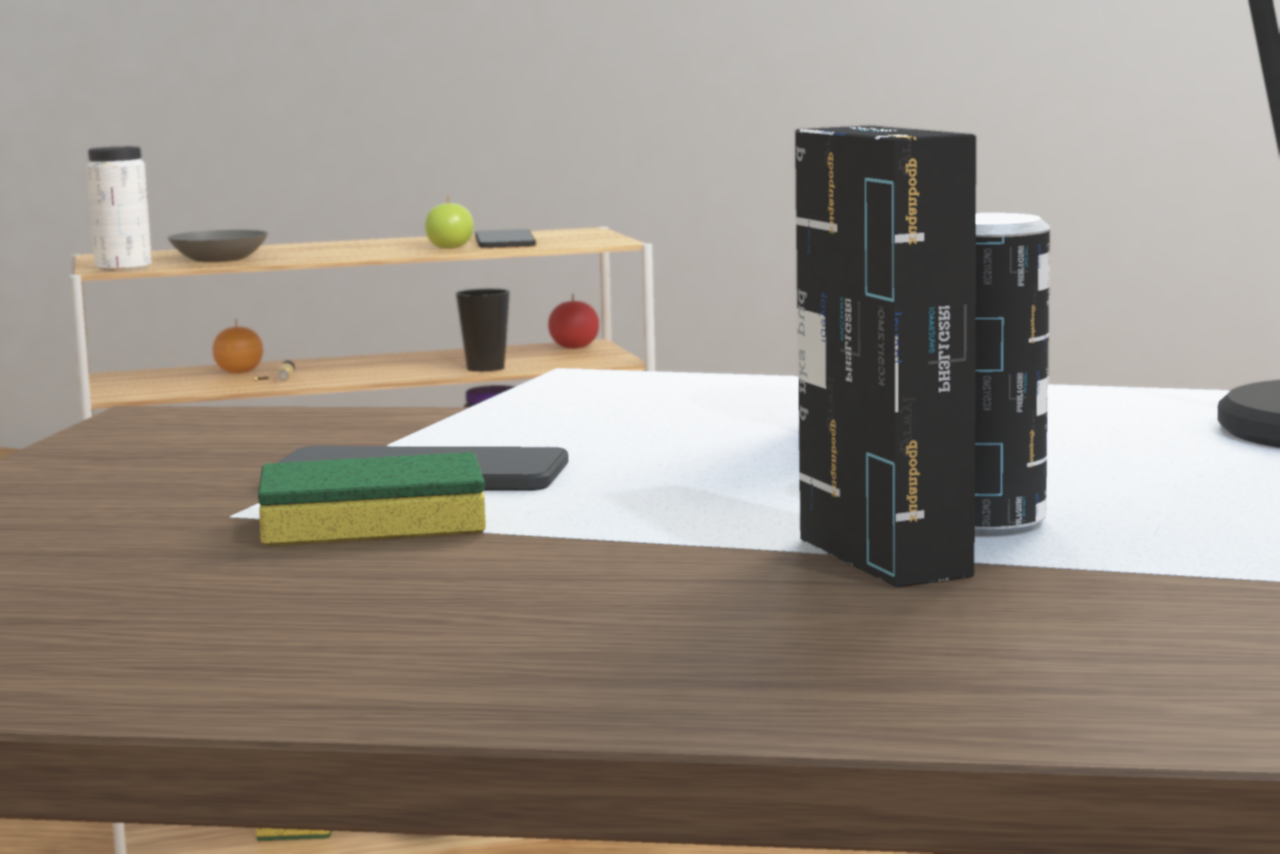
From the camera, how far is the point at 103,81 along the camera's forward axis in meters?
5.151

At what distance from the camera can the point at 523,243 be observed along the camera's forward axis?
2.709 meters

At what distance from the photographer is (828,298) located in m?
0.857

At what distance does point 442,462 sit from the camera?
0.966 metres

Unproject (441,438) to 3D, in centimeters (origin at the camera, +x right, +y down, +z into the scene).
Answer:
(-10.8, 0.6, 114.5)

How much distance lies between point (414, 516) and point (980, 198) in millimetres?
3251

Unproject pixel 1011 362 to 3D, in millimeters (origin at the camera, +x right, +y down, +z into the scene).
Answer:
(156, -27, 886)

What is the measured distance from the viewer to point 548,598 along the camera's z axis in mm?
828

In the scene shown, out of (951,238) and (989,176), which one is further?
(989,176)

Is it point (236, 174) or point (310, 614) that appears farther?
point (236, 174)

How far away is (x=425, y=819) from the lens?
2.188ft

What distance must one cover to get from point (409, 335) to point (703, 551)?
156.23 inches

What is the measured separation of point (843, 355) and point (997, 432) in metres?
0.086

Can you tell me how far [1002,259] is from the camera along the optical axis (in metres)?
0.877

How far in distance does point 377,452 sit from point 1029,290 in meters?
0.359

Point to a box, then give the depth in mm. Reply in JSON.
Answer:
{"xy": [887, 349], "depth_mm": 815}

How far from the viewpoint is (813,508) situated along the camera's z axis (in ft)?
2.918
